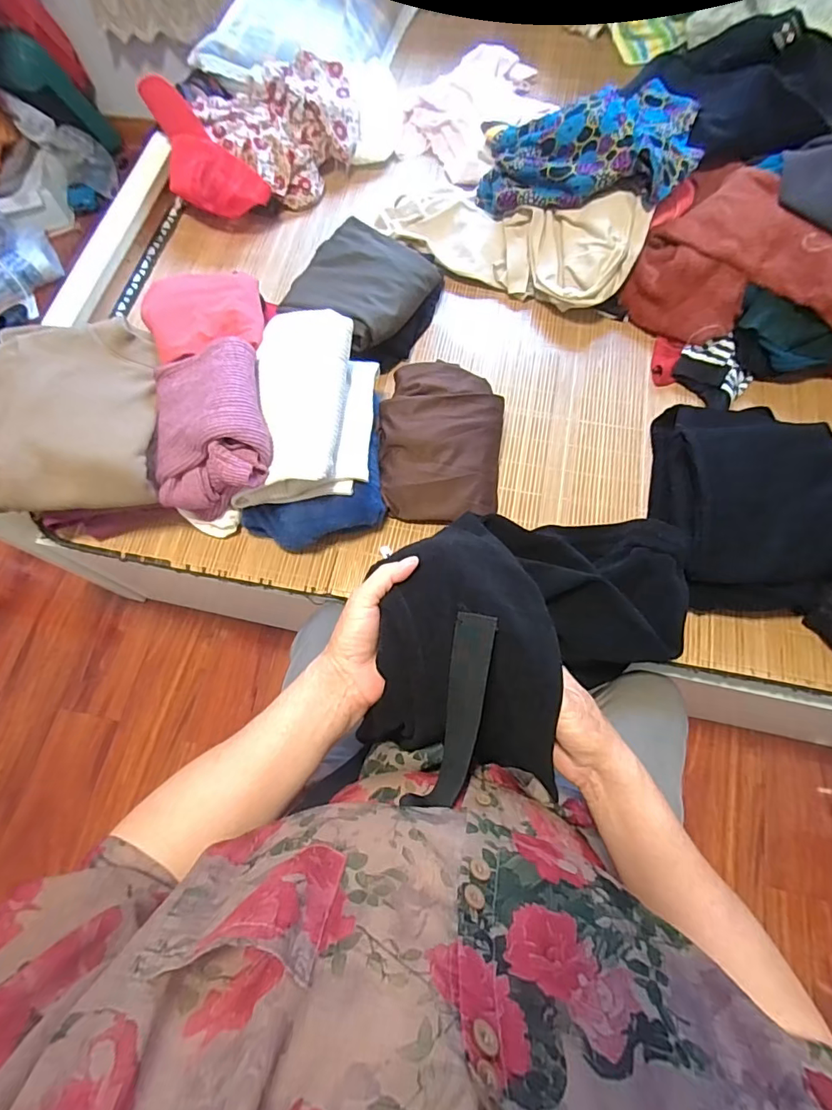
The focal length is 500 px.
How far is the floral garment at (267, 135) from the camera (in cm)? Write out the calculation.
Opposite edges: (210, 138), (349, 78)
Actual span ≈ 30.3 cm
Span in the image = √((349 - 210)² + (138 - 78)²) = 151 px
Distance from the camera = focal length × actual span / span in the image = 500 × 30.3 / 151 = 100.3 cm
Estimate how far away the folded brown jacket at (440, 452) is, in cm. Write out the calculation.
Opposite edges: (440, 360), (440, 524)
Actual span ≈ 24.8 cm
Span in the image = 524 - 360 = 164 px
Distance from the camera = focal length × actual span / span in the image = 500 × 24.8 / 164 = 75.6 cm
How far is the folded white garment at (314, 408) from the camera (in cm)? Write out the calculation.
Opposite edges: (317, 309), (299, 500)
Actual span ≈ 27.1 cm
Span in the image = √((317 - 299)² + (500 - 309)²) = 192 px
Distance from the camera = focal length × actual span / span in the image = 500 × 27.1 / 192 = 70.6 cm
